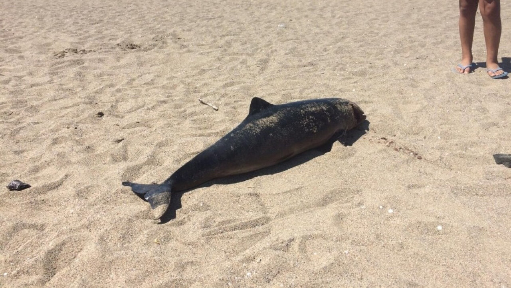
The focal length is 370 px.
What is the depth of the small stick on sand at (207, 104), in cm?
472.7
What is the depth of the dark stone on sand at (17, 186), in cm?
306.6
